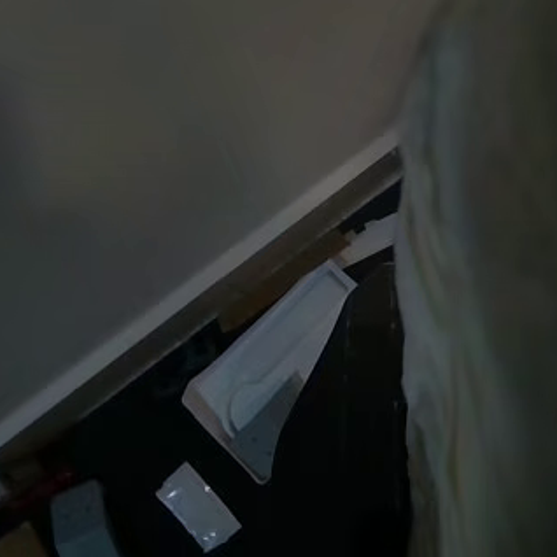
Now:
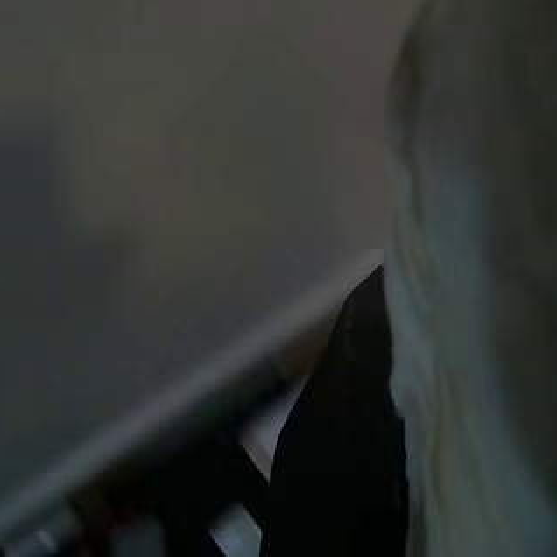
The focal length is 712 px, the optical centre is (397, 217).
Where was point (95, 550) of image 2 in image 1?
[31, 516]
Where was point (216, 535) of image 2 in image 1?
[163, 496]
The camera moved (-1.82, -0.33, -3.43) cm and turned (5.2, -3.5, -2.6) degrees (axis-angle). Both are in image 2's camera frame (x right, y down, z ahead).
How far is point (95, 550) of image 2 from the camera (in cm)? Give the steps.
Same point in image 1: (31, 516)
Lens distortion: too large to triangulate
Depth by eye: about 59.8 cm
